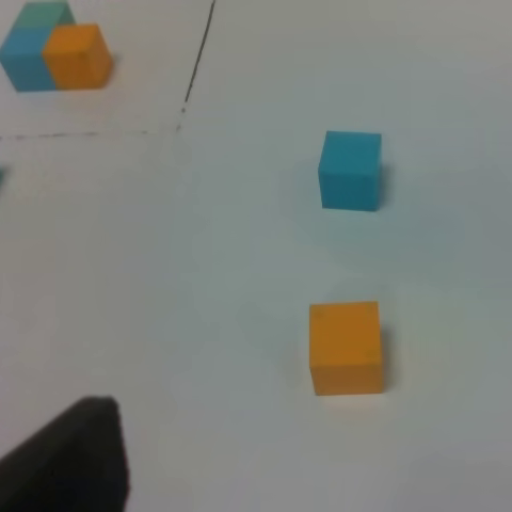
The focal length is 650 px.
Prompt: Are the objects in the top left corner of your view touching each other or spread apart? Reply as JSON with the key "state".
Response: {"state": "touching"}

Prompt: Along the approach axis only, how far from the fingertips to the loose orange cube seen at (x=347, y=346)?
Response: 22 centimeters

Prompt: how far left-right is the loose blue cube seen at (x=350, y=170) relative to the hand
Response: 2 centimeters to the right

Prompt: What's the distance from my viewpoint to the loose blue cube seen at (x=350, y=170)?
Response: 45 centimeters

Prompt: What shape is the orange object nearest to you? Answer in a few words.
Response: A cube.

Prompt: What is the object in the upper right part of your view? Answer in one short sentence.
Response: It is a blue cube-shaped block.

